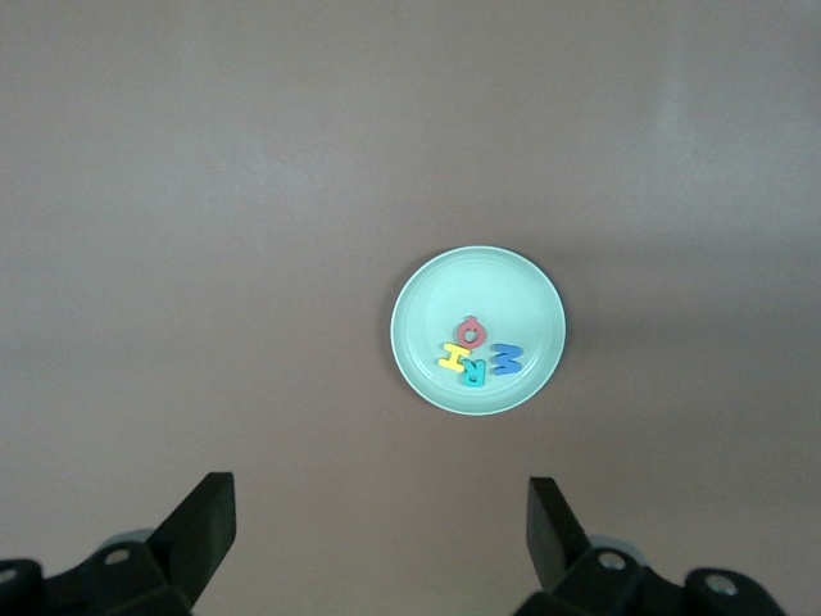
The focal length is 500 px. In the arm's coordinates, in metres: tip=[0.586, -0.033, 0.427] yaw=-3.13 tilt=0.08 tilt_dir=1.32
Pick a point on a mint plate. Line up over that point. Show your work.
Mint plate: pixel (423, 322)
Going straight down, the gripper lands at: (413, 307)
Error right in the picture ≈ 0.012 m
Error up in the picture ≈ -0.020 m
Picture right, in the arm's axes = (cos(yaw), sin(yaw)) = (cos(-3.13), sin(-3.13)) = (-1.000, -0.012)
Picture up, in the arm's axes = (-sin(yaw), cos(yaw)) = (0.012, -1.000)
Move = error right * picture right + error up * picture up = 0.012 * (-1.000, -0.012) + (-0.020) * (0.012, -1.000) = (-0.012, 0.020) m
New position = tip + move = (0.586, -0.033) + (-0.012, 0.020) = (0.574, -0.013) m
Distance to move = sqrt((-0.012)^2 + 0.020^2) = 0.023 m
Lined up before the move (within 0.02 m)? 0.023 >= 0.02, so no
